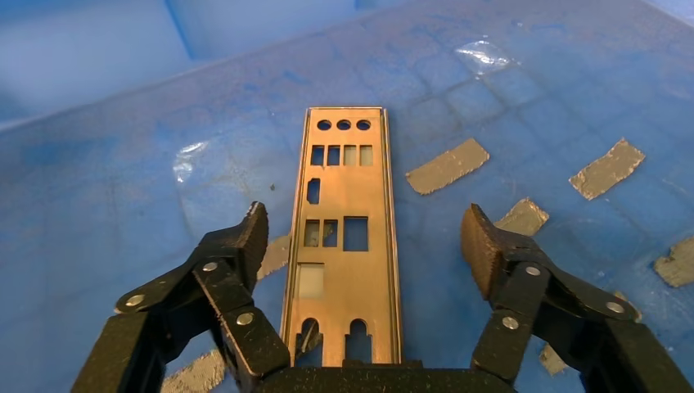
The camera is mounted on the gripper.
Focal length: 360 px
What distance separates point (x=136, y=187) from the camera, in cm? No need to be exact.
19 cm.
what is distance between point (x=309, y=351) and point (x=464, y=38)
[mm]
224 mm.
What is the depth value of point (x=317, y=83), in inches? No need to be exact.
9 in.
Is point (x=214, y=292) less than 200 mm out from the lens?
Yes.
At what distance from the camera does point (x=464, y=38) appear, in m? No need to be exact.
0.25 m.
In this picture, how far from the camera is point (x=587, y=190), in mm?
180 mm.
